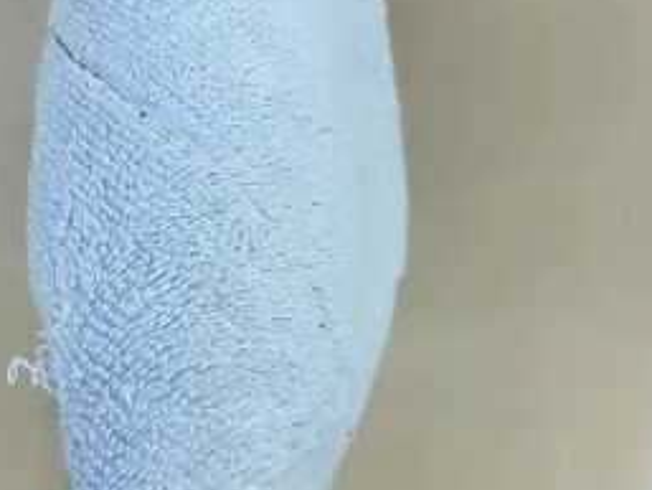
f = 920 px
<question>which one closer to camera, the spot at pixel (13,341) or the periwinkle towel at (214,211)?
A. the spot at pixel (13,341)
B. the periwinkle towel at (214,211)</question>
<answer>B.</answer>
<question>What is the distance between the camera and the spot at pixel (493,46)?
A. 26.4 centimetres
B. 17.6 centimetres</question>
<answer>A.</answer>
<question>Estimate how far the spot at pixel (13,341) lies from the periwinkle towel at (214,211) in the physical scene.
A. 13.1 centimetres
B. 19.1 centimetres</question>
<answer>B.</answer>
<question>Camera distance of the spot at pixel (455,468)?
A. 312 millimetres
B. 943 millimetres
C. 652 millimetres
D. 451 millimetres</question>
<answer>A.</answer>
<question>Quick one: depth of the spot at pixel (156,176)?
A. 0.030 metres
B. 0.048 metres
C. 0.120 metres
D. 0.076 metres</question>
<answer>C.</answer>
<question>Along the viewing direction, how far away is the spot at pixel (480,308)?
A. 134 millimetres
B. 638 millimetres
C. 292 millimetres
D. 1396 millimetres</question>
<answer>C.</answer>
